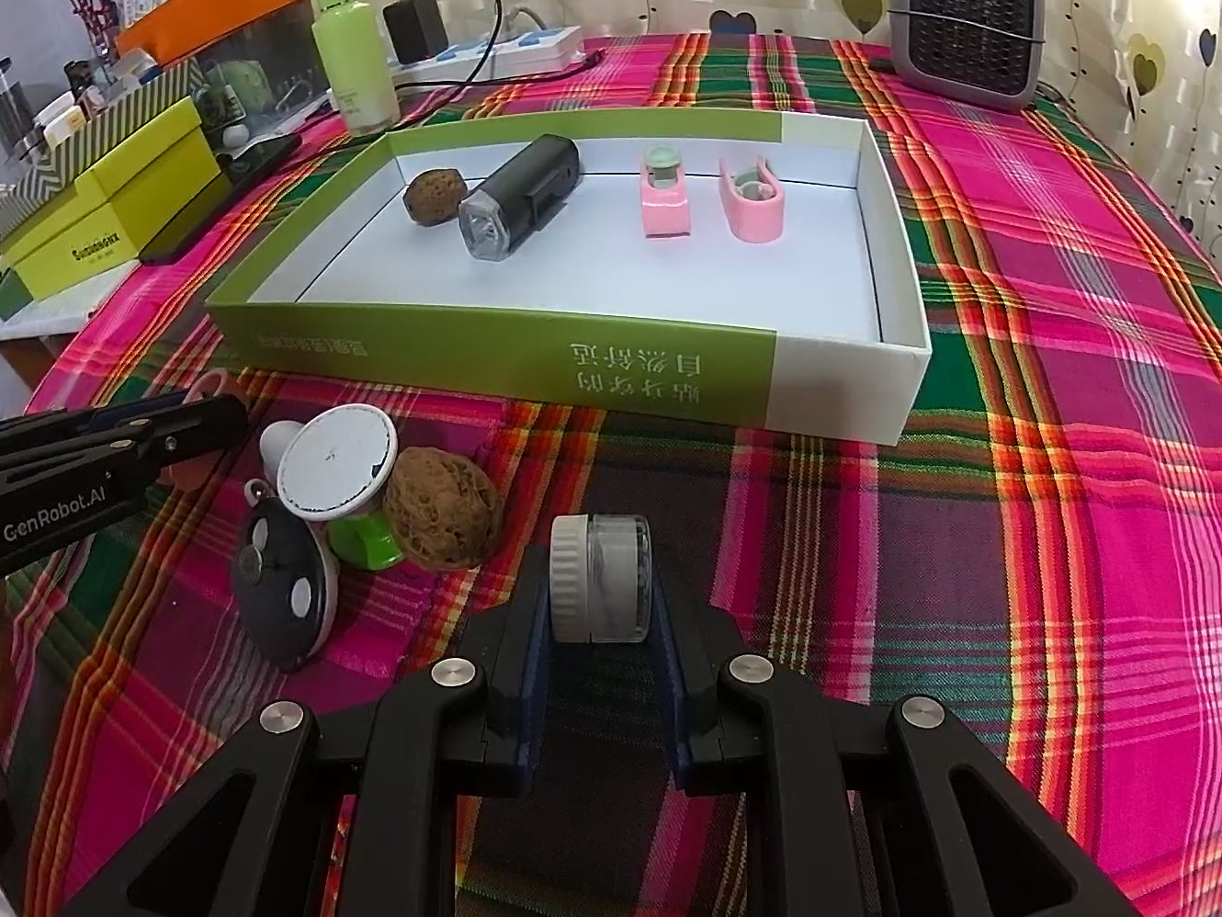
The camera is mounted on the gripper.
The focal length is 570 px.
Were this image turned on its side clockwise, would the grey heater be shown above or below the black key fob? below
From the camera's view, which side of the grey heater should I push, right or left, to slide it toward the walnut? right
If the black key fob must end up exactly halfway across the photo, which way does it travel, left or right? right
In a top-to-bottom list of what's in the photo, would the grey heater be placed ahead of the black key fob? yes
